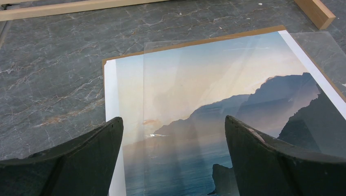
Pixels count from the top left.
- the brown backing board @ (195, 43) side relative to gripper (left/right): Right.
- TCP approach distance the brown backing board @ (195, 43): 167 millimetres.
